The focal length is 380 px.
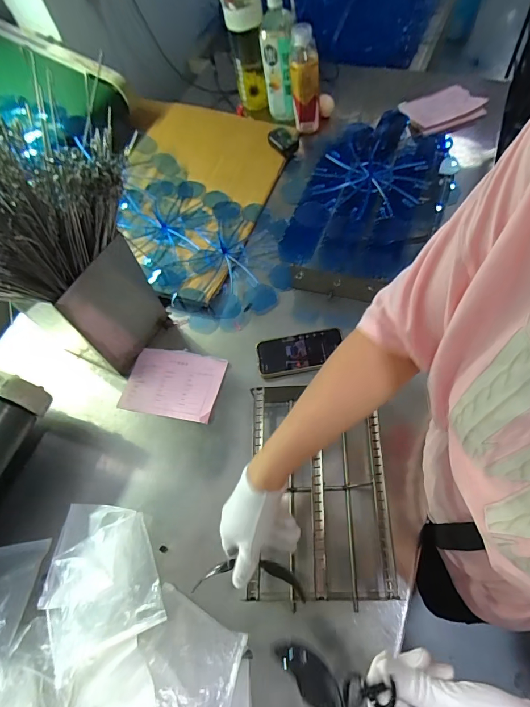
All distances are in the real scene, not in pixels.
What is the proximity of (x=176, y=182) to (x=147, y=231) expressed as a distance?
159mm

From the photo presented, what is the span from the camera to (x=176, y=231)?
2.905 ft

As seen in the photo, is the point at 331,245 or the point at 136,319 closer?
the point at 331,245

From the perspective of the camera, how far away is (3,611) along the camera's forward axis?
491 millimetres

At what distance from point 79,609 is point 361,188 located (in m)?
0.809

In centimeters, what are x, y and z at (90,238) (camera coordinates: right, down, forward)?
(-22.9, -14.6, 56.9)

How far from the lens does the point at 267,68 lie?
100.6cm

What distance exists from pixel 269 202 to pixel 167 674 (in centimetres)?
89.7

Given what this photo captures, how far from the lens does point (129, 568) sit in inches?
19.84

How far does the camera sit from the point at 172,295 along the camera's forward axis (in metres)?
0.807

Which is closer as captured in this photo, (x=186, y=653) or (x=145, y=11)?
(x=186, y=653)

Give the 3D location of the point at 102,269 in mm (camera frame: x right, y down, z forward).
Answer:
(-266, -130, 699)

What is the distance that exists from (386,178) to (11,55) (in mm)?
944

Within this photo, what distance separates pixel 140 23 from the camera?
3.879 ft

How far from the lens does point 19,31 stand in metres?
1.024

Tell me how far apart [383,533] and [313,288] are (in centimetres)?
47.2

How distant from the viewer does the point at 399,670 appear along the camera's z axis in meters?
0.257

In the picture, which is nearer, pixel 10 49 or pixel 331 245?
pixel 331 245

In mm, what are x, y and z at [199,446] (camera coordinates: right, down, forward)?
(-108, 162, 635)

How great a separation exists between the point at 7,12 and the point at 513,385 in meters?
1.375

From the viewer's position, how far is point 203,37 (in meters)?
1.428

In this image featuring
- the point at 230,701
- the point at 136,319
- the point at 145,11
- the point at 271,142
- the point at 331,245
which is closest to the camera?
the point at 230,701

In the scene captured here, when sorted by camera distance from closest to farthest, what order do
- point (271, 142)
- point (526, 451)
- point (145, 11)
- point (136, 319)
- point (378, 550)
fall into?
1. point (526, 451)
2. point (378, 550)
3. point (136, 319)
4. point (271, 142)
5. point (145, 11)
